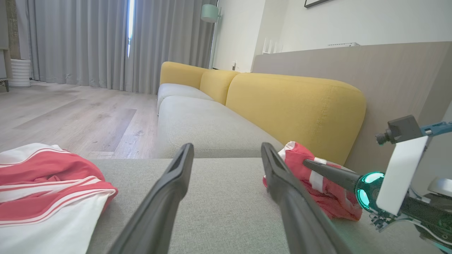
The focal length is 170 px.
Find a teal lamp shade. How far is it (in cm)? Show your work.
Location: (209, 11)
Endpoints: (201, 12), (218, 14)
Size in pixels = √((218 − 201)² + (14 − 12)²) = 17 px
Real size ≈ 28.9 cm
Depth = focal length × real size ÷ size in pixels = 170 × 28.9 ÷ 17 = 289.0 cm
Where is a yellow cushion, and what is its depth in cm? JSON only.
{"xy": [308, 109], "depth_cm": 78.1}
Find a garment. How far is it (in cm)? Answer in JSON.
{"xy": [57, 193], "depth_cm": 20.9}
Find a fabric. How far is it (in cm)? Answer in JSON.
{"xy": [198, 122], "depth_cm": 82.5}
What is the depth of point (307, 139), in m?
0.786
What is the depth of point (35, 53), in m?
2.556
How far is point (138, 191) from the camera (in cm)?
28.7
